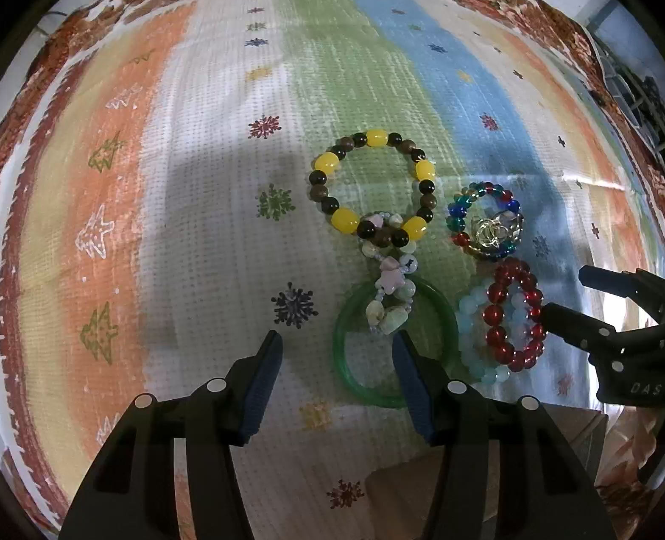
Operator: Can you see whether pixel (332, 164) or pixel (541, 168) is farther from the camera?
Robot: Pixel (541, 168)
Operator: In three-dimensional space, how far apart are pixel (249, 246) and pixel (212, 356), in mm? No need to be exact.
Robot: 60 millimeters
Operator: How much distance separates the camera from pixel (242, 306), in mm? No need to be exact.
Robot: 125 millimeters
Operator: How far from the camera would you say pixel (212, 356) is, in mm? No need to be exact.
Robot: 117 millimeters
Operator: What depth does the camera see pixel (249, 246) at, in mm? No need to be exact.
Robot: 131 millimeters
Operator: i need the depth for pixel (423, 158)
Use mm. No need to be exact.
Robot: 147 millimeters
Operator: What's the depth to pixel (171, 175), in mm? No need to be exact.
Robot: 133 millimeters
